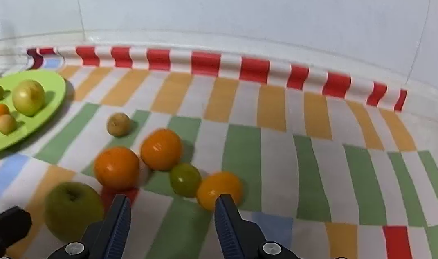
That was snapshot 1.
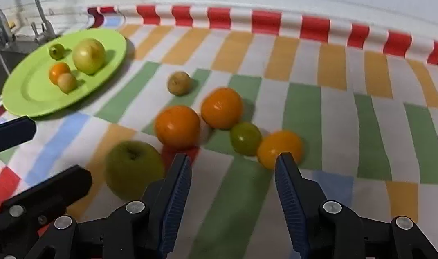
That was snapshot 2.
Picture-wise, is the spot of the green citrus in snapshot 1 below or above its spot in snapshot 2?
below

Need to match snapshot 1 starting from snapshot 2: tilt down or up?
up

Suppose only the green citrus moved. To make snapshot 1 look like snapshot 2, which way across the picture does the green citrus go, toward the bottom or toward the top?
toward the top

